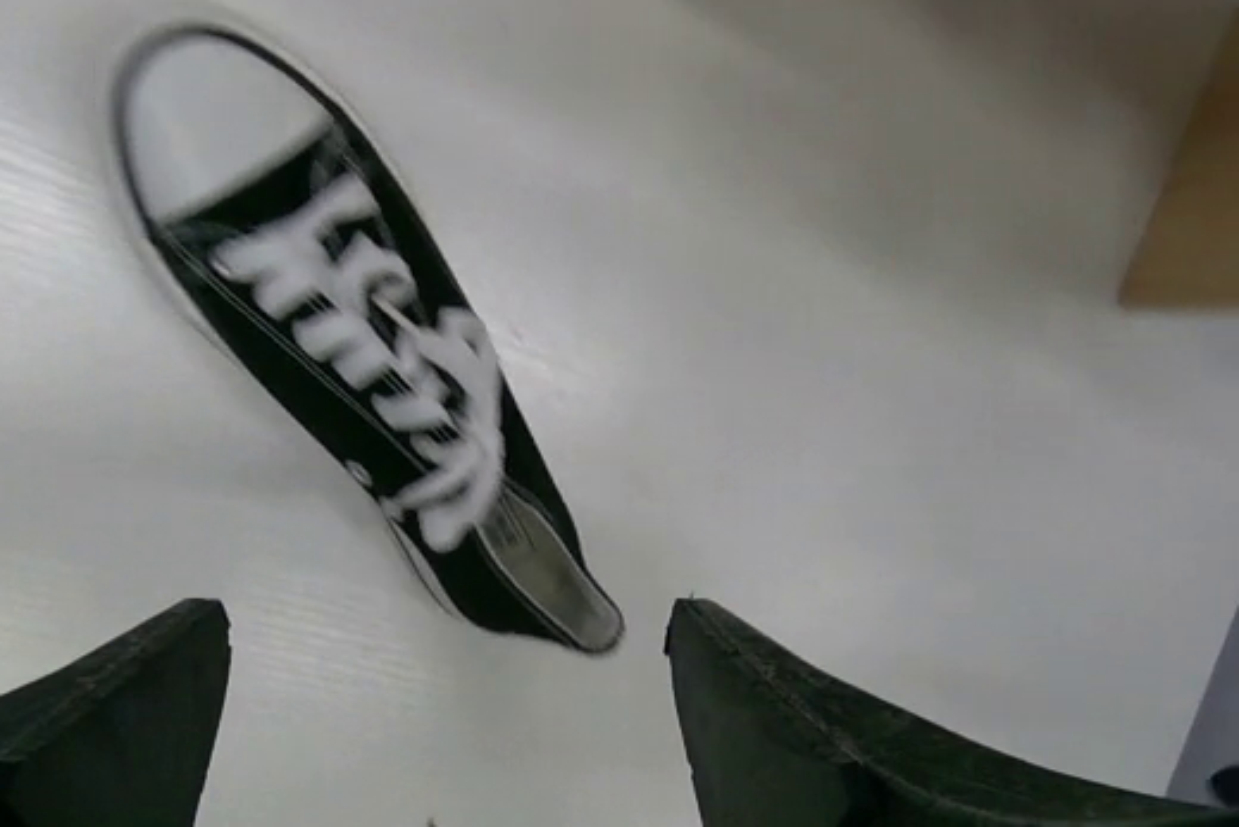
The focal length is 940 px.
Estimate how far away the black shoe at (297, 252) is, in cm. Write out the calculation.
Actual size ≈ 23.8 cm
Endpoints: (170, 32), (516, 633)
Apparent size = √((516 − 170)² + (633 − 32)²) = 693 px
Distance from the camera = focal length × actual size / apparent size = 940 × 23.8 / 693 = 32.3 cm
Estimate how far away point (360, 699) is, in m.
0.39
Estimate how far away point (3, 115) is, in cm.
29.6
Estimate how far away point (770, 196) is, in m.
0.41
